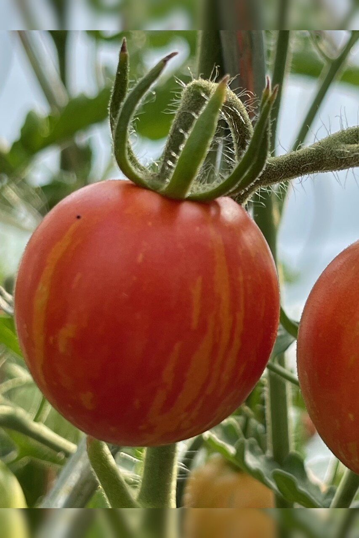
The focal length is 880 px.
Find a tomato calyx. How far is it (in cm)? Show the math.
Position in the image: (193, 137)
Edge pixels: (109, 109), (266, 161)
Apparent size = sqrt((266 - 109)^2 + (161 - 109)^2) = 165 px
Actual size ≈ 3.7 cm
Depth = focal length * actual size / apparent size = 880 * 3.7 / 165 = 19.7 cm
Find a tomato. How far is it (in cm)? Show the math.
Position in the image: (146, 311)
Edge pixels: (21, 266), (267, 357)
Apparent size = sqrt((267 - 21)^2 + (357 - 266)^2) = 262 px
Actual size ≈ 5.6 cm
Depth = focal length * actual size / apparent size = 880 * 5.6 / 262 = 18.8 cm
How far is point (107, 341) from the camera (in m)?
0.186
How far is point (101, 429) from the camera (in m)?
0.199
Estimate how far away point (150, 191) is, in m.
0.197
